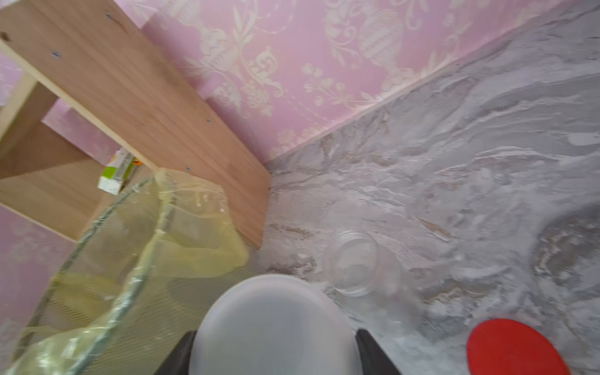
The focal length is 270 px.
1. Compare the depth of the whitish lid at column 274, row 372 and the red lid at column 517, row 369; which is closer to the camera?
the whitish lid
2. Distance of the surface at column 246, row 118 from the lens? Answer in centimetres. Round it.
about 66 cm
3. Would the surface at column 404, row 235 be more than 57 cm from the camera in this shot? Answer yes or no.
no
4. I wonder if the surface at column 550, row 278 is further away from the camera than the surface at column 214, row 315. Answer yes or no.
yes
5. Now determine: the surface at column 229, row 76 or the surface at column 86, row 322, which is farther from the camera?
the surface at column 229, row 76
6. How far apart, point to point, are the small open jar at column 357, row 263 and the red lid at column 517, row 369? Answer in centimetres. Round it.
about 15 cm
